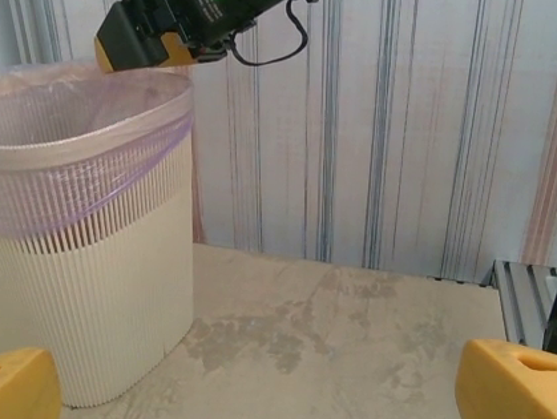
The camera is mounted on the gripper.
**Question:** Depth estimate for pixel (370, 57), please. (Unit: cm) Digits only.
**Answer:** 68.9

**Question:** Say the depth of pixel (524, 214). (Unit: cm) Digits only.
**Answer:** 73.5

**Question:** I want to know how far pixel (536, 176) is from the camera. (Unit: cm) Digits only.
**Answer:** 70.6

**Question:** i need the depth for pixel (181, 283)
(Unit: cm) Digits only.
**Answer:** 59.3

**Question:** Determine the distance from pixel (536, 176) to pixel (536, 264). (Unit: cm) Digits only.
**Answer:** 13.8

**Question:** Which object, pixel (399, 358) or pixel (536, 264), has more distance to the camera?
**Answer:** pixel (536, 264)

